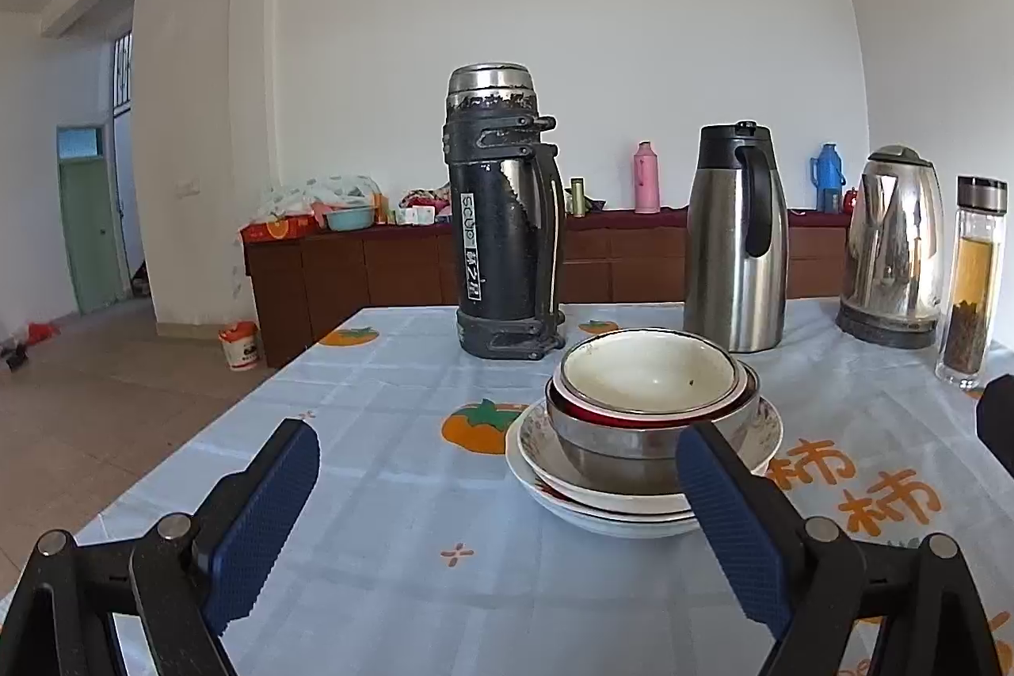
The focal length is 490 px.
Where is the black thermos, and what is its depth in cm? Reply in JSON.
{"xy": [502, 220], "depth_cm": 51.9}
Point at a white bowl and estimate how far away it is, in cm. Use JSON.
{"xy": [649, 371], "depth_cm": 30.9}
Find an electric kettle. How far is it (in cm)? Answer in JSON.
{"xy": [890, 248], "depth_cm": 46.0}
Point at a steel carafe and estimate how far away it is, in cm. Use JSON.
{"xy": [736, 240], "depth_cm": 49.0}
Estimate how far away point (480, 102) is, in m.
0.496
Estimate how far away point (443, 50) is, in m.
2.485
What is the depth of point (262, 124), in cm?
275.4
